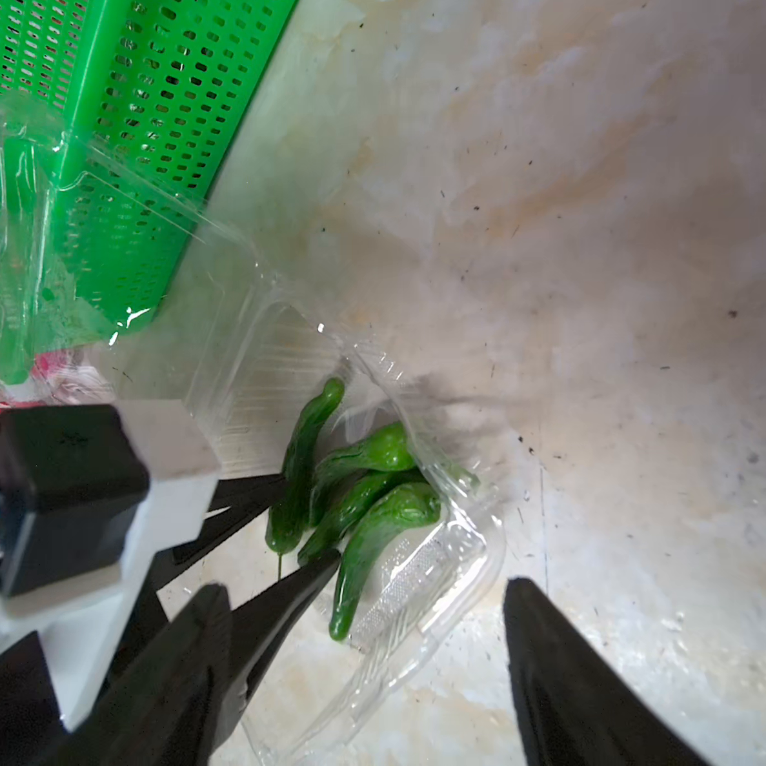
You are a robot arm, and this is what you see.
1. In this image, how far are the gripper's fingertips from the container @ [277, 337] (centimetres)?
I estimate 19.1 centimeters.
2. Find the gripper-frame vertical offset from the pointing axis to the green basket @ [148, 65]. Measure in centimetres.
Target offset 11.8 centimeters up.
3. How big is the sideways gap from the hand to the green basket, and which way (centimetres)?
My estimate is 10.2 centimeters left.
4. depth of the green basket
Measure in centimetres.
The camera is 20.5 centimeters from the green basket.
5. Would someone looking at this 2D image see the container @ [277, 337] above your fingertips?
Yes.
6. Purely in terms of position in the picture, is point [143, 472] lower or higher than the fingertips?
Point [143, 472] is higher in the picture.
